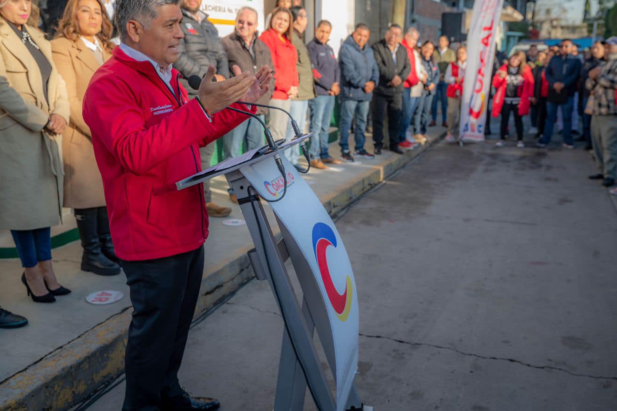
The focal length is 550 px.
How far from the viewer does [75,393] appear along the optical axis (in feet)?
9.16

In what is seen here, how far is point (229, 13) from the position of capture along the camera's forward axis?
709cm

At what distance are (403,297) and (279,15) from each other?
3.89 meters

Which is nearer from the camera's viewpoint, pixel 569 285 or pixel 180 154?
pixel 180 154

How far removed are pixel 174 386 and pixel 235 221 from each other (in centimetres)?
276

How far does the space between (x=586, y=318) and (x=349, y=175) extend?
13.3ft

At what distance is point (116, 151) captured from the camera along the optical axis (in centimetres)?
184

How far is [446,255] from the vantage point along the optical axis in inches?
195

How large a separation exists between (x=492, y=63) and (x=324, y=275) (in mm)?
8966

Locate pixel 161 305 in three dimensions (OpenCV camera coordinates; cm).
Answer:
(-58, 39, 219)

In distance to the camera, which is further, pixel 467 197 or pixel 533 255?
pixel 467 197

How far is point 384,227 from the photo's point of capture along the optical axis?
577 centimetres

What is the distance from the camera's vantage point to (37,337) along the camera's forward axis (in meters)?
3.02

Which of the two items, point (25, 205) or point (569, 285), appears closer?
point (25, 205)

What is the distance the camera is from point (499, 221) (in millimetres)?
5946

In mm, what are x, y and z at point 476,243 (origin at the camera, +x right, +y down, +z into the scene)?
(1613, 364, 5233)

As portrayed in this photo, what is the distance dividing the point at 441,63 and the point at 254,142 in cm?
932

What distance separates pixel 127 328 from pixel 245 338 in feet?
2.34

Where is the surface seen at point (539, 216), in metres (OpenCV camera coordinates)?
(2.60, 0.12, 6.11)

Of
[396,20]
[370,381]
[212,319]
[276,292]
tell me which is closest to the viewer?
[276,292]

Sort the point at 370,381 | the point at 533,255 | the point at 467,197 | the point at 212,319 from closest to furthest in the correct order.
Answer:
the point at 370,381
the point at 212,319
the point at 533,255
the point at 467,197

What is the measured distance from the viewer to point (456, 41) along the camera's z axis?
19353 millimetres

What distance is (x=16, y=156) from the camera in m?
3.30
